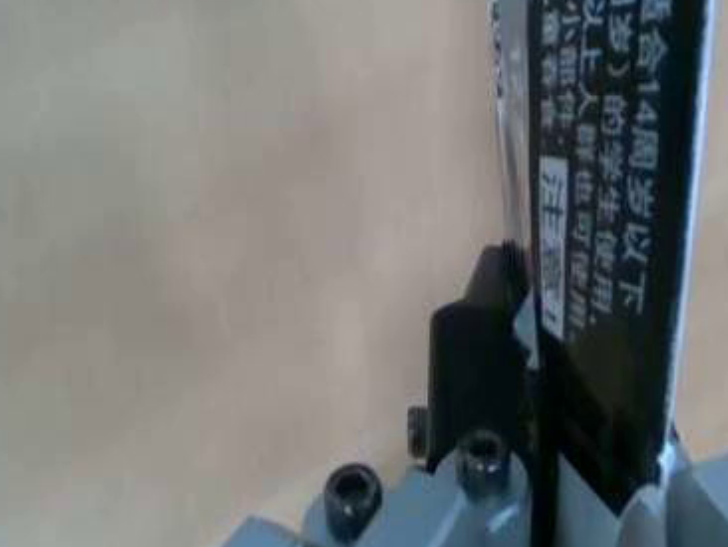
Operator: Guess how far point [14, 241] is from the lens. Reply in plain English.
Robot: Point [14, 241] sits 26.2 centimetres from the camera.
Operator: Would you say point [72, 164] lies more than 60 centimetres from where the camera is? Yes or no?
Robot: No.
Operator: Not the pixel distance, the real one: how far is point [102, 402] from point [14, 241]? Reply in plain English.
Robot: distance from point [102, 402] to point [14, 241] is roughly 6.1 centimetres
Operator: What depth does the camera see point [18, 512] at? Reply in plain English.
Robot: Seen from the camera, point [18, 512] lies at a depth of 23.1 centimetres.
Operator: How much distance lies between point [18, 512] and point [221, 436], point to point? Reply in plain English.
Robot: The segment joining point [18, 512] and point [221, 436] has a length of 6.7 centimetres.
Operator: Now find how far point [416, 345] is from point [72, 164]. Reply in plain English.
Robot: Between point [72, 164] and point [416, 345], the distance is 14.7 centimetres.
Operator: So how far away from us is point [8, 490] in this picture? Reply in plain English.
Robot: The estimated depth of point [8, 490] from the camera is 23.3 centimetres.
Operator: What distance separates point [102, 402] from the camera? Reply in plain English.
Robot: In camera coordinates, point [102, 402] has a depth of 24.2 centimetres.
